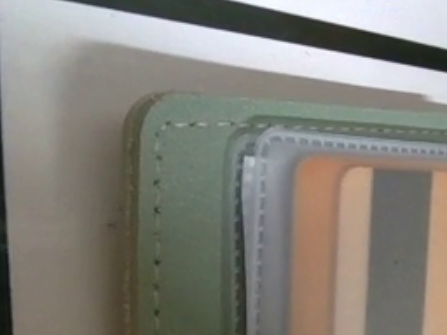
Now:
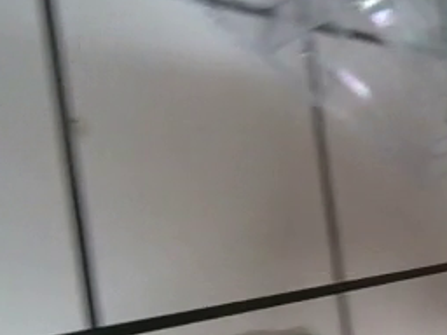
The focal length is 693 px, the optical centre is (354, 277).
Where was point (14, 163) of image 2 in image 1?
out of view
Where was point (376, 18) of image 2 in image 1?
out of view
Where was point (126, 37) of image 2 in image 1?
out of view
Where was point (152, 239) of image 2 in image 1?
out of view
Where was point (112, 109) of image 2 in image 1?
out of view
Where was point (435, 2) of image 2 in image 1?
out of view
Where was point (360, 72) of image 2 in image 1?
out of view
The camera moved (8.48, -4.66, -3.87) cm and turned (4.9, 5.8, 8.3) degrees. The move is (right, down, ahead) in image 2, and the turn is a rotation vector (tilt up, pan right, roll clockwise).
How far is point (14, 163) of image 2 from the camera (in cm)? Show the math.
Same point in image 1: out of view, so can't triangulate
Estimated depth ≈ 17.1 cm
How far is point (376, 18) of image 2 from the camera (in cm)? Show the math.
Same point in image 1: out of view, so can't triangulate
Estimated depth ≈ 28.6 cm
